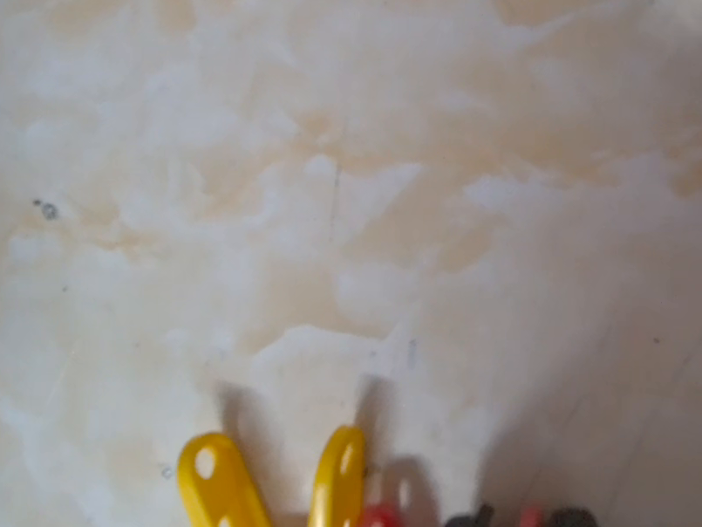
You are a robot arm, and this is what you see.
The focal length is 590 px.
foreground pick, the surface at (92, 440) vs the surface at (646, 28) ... The surface at (646, 28).
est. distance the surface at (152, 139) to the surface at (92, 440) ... 2 in.
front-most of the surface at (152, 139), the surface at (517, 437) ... The surface at (517, 437).
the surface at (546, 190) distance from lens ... 4 in.
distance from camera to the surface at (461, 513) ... 4 in.
